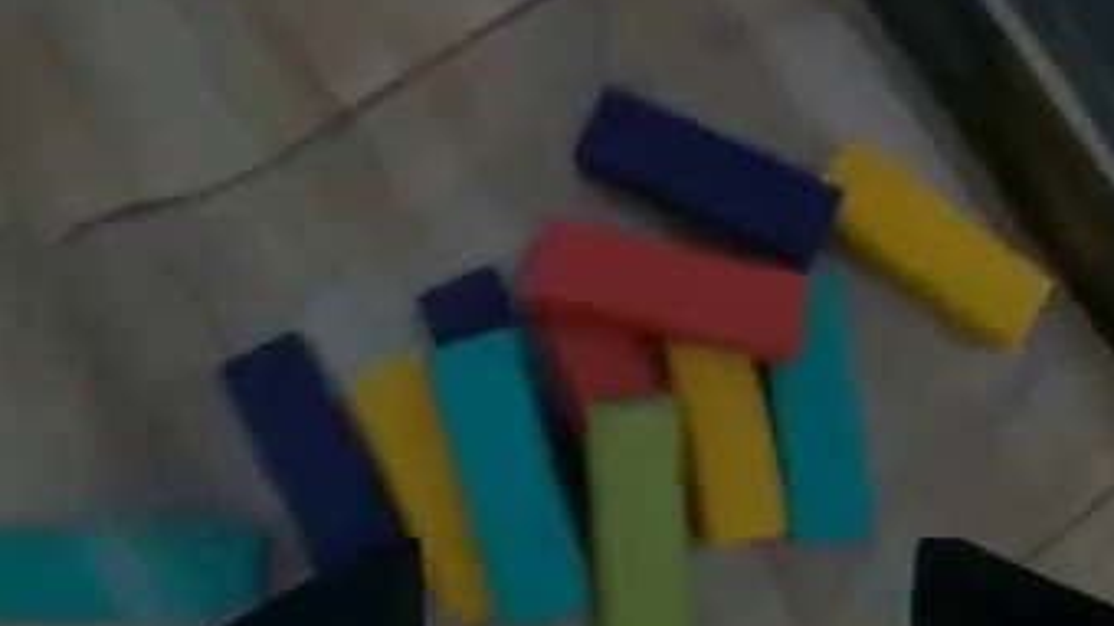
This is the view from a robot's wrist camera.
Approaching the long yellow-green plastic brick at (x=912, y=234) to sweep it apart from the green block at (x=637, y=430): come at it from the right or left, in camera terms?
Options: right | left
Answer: left
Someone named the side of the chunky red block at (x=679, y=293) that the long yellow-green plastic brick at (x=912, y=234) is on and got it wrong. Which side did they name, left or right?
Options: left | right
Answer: left
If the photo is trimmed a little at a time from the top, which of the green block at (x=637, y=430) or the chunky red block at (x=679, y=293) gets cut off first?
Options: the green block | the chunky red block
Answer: the chunky red block
